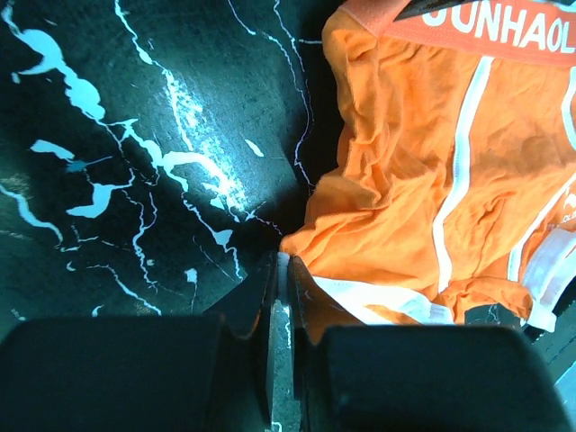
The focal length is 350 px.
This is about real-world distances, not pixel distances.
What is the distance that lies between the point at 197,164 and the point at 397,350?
114 mm

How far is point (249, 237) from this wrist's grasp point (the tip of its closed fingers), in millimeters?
20

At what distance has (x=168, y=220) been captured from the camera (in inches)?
5.33

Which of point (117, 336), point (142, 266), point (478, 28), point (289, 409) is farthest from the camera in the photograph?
point (289, 409)

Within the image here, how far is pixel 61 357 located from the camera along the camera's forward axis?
3.2 cm

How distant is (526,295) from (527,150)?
0.10 meters

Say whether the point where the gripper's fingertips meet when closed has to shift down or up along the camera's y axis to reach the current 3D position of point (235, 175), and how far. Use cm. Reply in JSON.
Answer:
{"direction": "up", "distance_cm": 3.7}

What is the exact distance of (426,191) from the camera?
17.8cm

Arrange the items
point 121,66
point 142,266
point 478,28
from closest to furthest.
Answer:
point 121,66, point 142,266, point 478,28

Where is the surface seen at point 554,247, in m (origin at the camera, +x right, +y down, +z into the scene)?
(0.187, 0.020, 0.244)

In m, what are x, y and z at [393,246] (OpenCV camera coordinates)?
(0.055, 0.014, 0.185)

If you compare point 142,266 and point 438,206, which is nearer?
point 142,266

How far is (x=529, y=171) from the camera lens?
205 mm

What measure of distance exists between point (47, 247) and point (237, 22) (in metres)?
0.10

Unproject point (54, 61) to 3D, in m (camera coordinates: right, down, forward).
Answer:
(-0.070, -0.047, 0.103)

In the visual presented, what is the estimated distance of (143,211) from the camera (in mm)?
130

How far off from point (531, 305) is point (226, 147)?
230 mm

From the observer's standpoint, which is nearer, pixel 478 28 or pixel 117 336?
pixel 117 336

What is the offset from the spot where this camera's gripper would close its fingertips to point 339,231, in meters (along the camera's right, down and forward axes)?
(0.024, -0.014, 0.008)

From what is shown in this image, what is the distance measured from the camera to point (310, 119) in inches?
5.92

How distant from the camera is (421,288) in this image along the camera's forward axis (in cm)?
20.9

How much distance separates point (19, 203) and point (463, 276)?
0.24 meters

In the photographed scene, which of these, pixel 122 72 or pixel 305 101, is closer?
pixel 122 72

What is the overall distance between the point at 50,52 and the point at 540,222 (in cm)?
28.5

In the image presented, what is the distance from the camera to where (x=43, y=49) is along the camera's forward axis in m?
0.10

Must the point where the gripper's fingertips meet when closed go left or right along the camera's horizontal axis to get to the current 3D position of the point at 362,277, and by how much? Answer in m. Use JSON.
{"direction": "right", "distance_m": 0.039}

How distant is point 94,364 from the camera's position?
3.2 centimetres
